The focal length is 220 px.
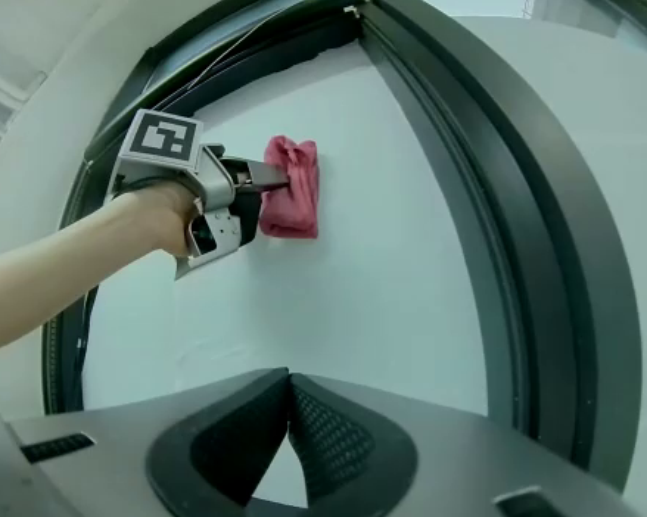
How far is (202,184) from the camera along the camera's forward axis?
0.537ft

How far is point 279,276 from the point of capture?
26.8 centimetres

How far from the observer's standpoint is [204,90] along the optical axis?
38.1cm

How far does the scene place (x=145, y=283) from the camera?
1.077ft

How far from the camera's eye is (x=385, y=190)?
26.6 cm

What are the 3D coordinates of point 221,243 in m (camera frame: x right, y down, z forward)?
(-0.092, -0.014, 0.189)

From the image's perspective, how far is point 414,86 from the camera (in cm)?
22.1

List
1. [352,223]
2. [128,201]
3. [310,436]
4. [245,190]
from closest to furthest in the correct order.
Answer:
1. [310,436]
2. [128,201]
3. [245,190]
4. [352,223]

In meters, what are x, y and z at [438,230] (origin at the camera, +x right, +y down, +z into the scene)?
(0.129, -0.031, 0.239)

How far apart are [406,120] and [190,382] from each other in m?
0.483

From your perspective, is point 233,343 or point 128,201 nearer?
point 128,201

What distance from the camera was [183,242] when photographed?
17.8 centimetres

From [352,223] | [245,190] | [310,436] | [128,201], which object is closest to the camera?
[310,436]

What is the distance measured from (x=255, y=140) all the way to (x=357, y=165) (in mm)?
191

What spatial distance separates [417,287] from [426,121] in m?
0.190

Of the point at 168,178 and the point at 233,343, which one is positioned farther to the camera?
the point at 233,343

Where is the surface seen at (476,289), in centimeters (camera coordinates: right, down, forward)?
(15.3, 3.0, 20.4)

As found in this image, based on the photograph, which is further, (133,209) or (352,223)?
(352,223)

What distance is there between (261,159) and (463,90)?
0.286 m

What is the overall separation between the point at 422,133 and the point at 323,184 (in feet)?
0.474

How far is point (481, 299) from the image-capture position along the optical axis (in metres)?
0.197

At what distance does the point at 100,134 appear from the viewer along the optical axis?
38.7 centimetres

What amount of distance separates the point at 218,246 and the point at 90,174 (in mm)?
687
